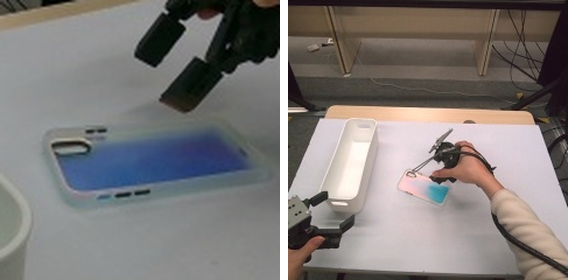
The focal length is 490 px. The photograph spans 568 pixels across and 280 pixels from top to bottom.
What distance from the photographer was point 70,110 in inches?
15.98

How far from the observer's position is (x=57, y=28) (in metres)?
0.569

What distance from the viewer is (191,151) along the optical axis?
1.244 feet

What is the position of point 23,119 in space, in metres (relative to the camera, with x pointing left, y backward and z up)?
(0.094, -0.383, 0.016)

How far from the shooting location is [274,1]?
0.305 m

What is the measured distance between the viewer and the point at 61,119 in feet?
1.289

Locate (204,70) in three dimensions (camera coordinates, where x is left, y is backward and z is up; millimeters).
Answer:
(-41, -334, 45)

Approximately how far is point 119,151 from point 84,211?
7.6 centimetres

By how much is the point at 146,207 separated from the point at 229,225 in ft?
0.169

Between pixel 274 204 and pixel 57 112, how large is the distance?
7.07 inches

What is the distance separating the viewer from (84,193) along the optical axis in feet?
1.021

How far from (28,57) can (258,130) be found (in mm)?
233

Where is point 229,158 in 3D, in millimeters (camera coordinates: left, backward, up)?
(-64, -379, -14)

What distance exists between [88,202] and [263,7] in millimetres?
160

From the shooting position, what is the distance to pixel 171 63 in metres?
0.517

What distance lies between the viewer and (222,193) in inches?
13.43

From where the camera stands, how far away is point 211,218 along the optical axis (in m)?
0.315
